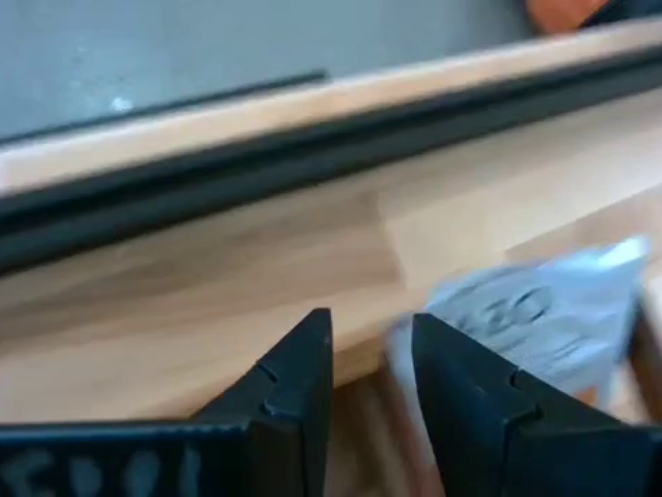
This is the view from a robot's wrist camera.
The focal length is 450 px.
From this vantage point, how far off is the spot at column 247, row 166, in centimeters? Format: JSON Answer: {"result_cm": 15.8}
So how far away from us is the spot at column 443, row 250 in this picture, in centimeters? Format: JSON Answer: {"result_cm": 19.2}
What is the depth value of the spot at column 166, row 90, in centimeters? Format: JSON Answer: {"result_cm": 103.6}
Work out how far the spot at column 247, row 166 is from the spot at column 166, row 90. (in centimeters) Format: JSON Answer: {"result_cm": 100.3}
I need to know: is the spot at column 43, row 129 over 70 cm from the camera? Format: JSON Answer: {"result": true}
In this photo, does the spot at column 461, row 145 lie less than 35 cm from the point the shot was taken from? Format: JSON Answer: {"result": true}
